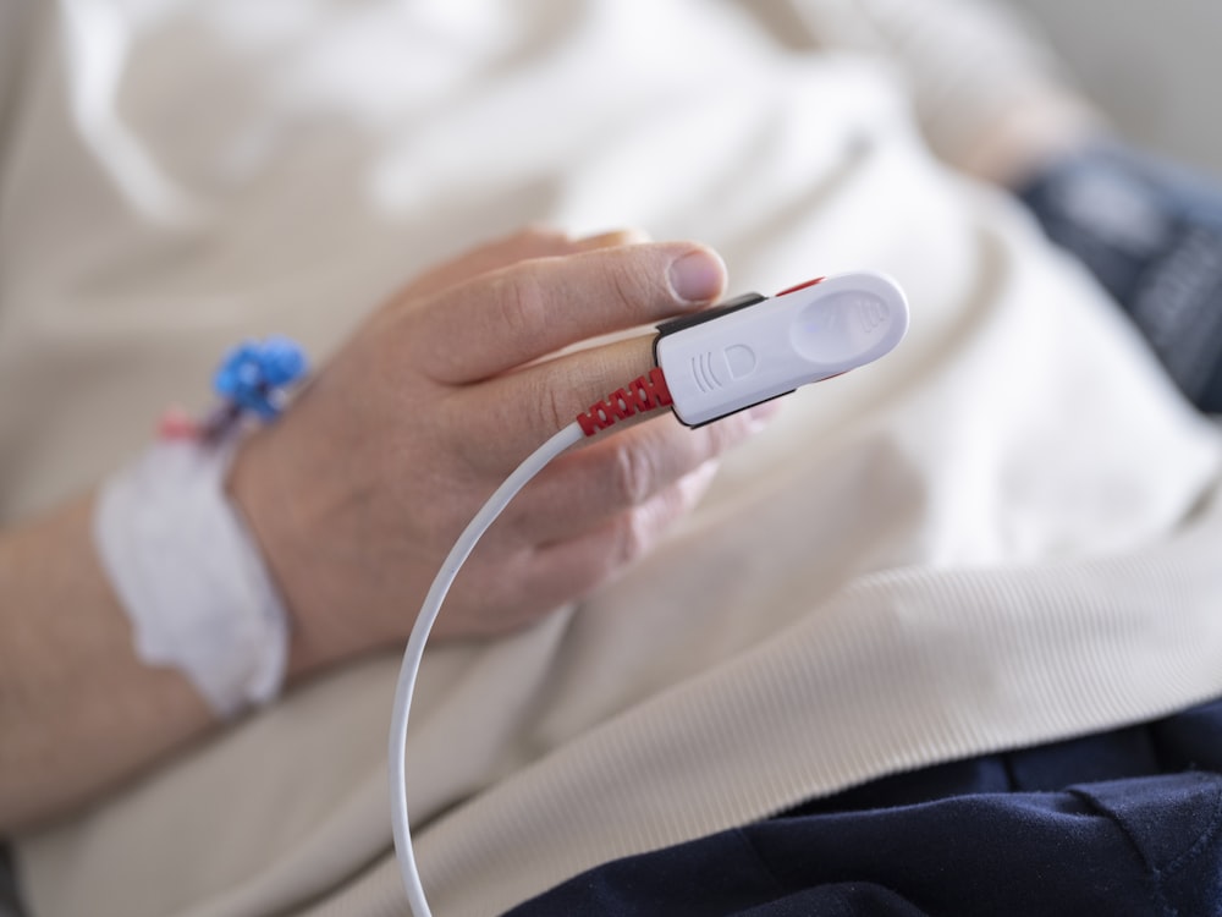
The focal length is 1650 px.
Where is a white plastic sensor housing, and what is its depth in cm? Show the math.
Pixel: (776, 344)
Edge pixels: (666, 378), (906, 302)
Span in the image = √((906 - 666)² + (378 - 302)²) = 252 px
True span ≈ 5.5 cm
Distance from the camera = focal length × true span / span in the image = 1650 × 5.5 / 252 = 36.0 cm
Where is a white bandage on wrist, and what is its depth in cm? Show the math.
Pixel: (192, 575)
Edge pixels: (143, 455), (251, 704)
Span in the image = √((251 - 143)² + (704 - 455)²) = 271 px
True span ≈ 7.9 cm
Distance from the camera = focal length × true span / span in the image = 1650 × 7.9 / 271 = 48.1 cm
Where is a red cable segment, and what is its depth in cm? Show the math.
Pixel: (627, 402)
Edge pixels: (582, 426), (665, 383)
Span in the image = √((665 - 582)² + (426 - 383)²) = 93 px
True span ≈ 2.1 cm
Distance from the camera = focal length × true span / span in the image = 1650 × 2.1 / 93 = 37.3 cm
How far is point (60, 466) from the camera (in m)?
0.559
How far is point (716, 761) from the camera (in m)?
0.433
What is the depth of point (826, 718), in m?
0.433
